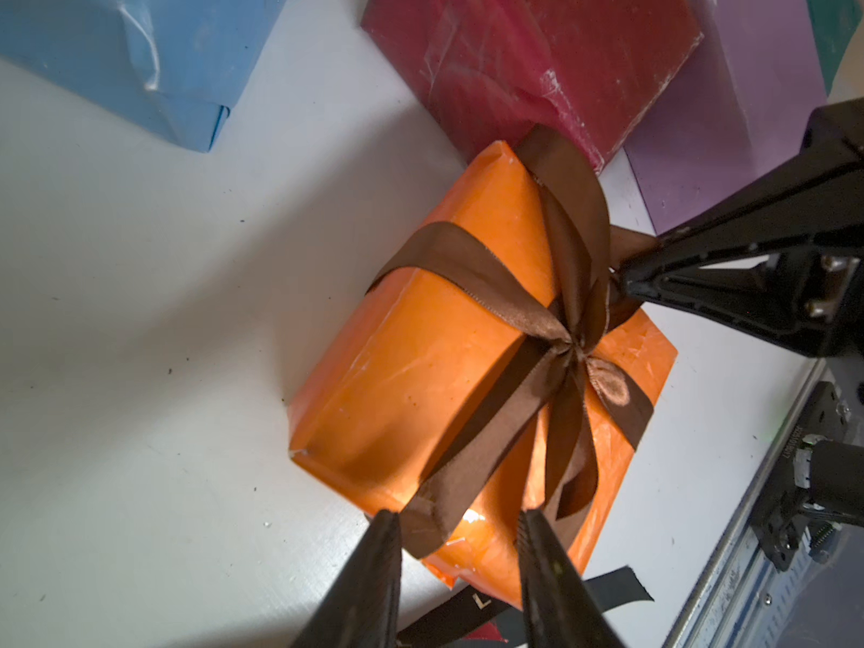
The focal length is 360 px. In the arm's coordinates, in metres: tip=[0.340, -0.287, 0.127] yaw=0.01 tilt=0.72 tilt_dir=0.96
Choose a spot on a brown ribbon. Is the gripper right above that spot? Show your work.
Brown ribbon: pixel (550, 370)
Going straight down, the gripper lands at: (422, 493)
Gap right in the picture ≈ 0.054 m
Gap up in the picture ≈ 0.037 m
Picture right, in the arm's axes = (cos(yaw), sin(yaw)) = (cos(0.01), sin(0.01)) = (1.000, 0.010)
Picture up, in the arm's axes = (-sin(yaw), cos(yaw)) = (-0.010, 1.000)
Move = gap right × picture right + gap up × picture up = 0.054 × (1.000, 0.010) + 0.037 × (-0.010, 1.000) = (0.054, 0.038) m
New position = tip + move = (0.340, -0.287) + (0.054, 0.038) = (0.394, -0.249) m
Length of the move = √(0.054² + 0.038²) = 0.066 m
Lined up (within 0.02 m)? 0.066 ≥ 0.02, so no
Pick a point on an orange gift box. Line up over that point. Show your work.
Orange gift box: pixel (420, 347)
Going straight down, the gripper lands at: (422, 493)
Gap right in the picture ≈ -0.001 m
Gap up in the picture ≈ 0.046 m
Picture right, in the arm's axes = (cos(yaw), sin(yaw)) = (cos(0.01), sin(0.01)) = (1.000, 0.010)
Picture up, in the arm's axes = (-sin(yaw), cos(yaw)) = (-0.010, 1.000)
Move = gap right × picture right + gap up × picture up = -0.001 × (1.000, 0.010) + 0.046 × (-0.010, 1.000) = (-0.001, 0.046) m
New position = tip + move = (0.340, -0.287) + (-0.001, 0.046) = (0.339, -0.241) m
Length of the move = √((-0.001)² + 0.046²) = 0.046 m
Already lined up (within 0.02 m)? 0.046 ≥ 0.02, so no
